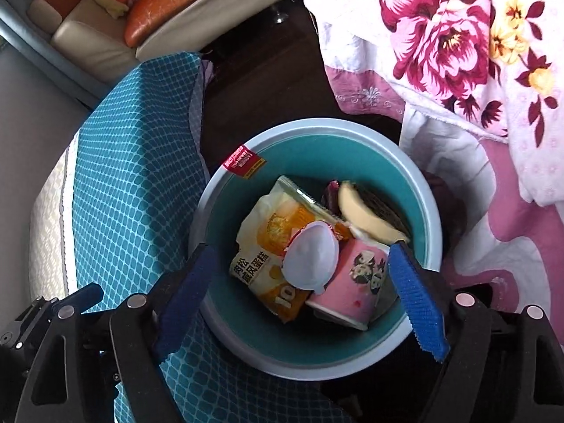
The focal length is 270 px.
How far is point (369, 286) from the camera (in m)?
0.249
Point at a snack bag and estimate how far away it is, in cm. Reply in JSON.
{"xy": [263, 240], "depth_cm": 28.6}
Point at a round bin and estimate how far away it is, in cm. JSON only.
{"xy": [432, 209], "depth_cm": 18.5}
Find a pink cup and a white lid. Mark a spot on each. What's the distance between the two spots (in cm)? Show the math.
Pink cup: pixel (355, 284), depth ~ 24.8 cm
White lid: pixel (311, 258), depth ~ 25.9 cm
Offset in the image plane ~ 5.0 cm
Depth offset = 25.9 - 24.8 = 1.1 cm
Straight-line distance = sqrt(offset in the image plane**2 + depth offset**2) = sqrt(5.0**2 + 1.1**2) = 5.1 cm
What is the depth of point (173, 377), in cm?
15.1
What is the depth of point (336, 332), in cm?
25.0
